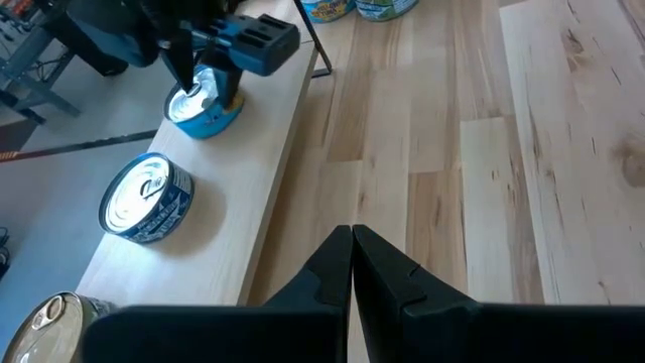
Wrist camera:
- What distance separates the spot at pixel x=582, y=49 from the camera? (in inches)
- About 10.9 in from the camera.
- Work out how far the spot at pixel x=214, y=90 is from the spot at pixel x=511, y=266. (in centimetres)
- Roughly 30.9 cm in a straight line.
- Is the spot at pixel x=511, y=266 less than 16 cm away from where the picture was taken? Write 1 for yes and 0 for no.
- 0
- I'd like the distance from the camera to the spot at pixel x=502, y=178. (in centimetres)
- Its depth is about 25.1 cm.
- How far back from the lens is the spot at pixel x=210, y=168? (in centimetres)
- 33.0 cm.
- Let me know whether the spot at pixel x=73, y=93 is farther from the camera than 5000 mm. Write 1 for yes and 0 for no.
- 0
